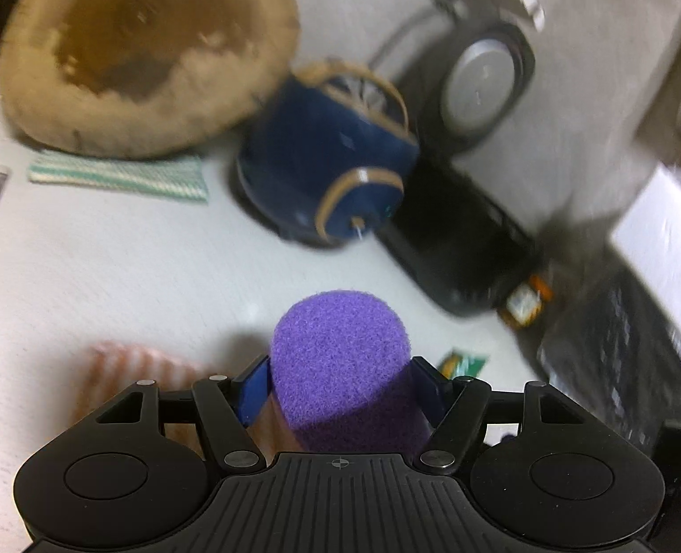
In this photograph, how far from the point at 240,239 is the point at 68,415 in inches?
10.73

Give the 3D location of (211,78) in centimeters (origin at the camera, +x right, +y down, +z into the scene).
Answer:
(-15.7, -24.3, 33.2)

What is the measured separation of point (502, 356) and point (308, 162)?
450mm

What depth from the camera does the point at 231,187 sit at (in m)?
0.45

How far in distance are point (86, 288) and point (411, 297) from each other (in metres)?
0.42

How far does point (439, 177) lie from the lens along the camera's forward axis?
1.587ft

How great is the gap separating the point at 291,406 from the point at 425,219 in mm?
428

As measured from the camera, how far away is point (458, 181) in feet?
1.54

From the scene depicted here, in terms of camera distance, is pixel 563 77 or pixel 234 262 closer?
pixel 234 262

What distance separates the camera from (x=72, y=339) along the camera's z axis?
18.0 cm

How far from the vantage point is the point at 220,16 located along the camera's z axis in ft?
0.95

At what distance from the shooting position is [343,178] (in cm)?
34.1

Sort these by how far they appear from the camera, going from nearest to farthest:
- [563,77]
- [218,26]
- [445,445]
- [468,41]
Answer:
1. [445,445]
2. [218,26]
3. [468,41]
4. [563,77]

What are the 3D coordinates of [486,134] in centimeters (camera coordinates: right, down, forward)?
(32.6, -32.0, 64.2)

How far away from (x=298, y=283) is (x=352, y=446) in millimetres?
268

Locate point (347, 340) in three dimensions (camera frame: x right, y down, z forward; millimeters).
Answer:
(3, 28, 142)

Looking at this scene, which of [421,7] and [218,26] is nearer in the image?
[218,26]

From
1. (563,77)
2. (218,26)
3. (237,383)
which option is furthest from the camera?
(563,77)

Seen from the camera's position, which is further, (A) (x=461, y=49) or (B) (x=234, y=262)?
(A) (x=461, y=49)

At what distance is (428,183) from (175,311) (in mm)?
408

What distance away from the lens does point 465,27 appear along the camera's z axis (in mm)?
419

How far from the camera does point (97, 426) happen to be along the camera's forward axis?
0.196ft

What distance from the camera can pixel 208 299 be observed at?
0.938 ft
